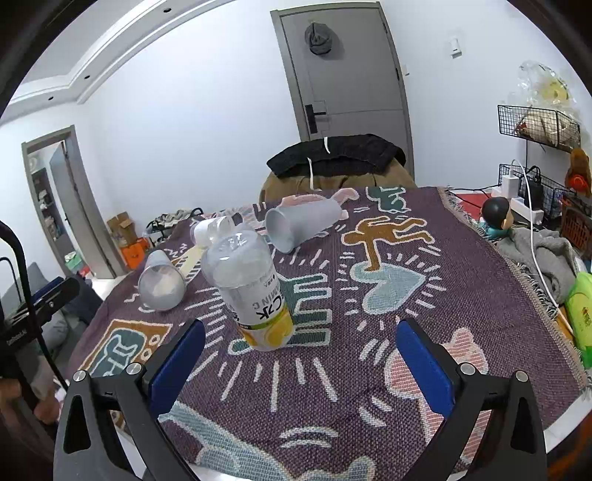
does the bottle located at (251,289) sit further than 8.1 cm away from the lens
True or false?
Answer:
True
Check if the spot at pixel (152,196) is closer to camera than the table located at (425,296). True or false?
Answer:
False
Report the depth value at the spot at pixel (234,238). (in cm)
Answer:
About 20.8 cm
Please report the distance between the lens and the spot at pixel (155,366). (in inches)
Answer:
About 2.6 in
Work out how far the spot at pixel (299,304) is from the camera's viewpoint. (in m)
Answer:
About 0.300 m
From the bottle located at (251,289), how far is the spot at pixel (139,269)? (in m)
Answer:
About 0.419 m
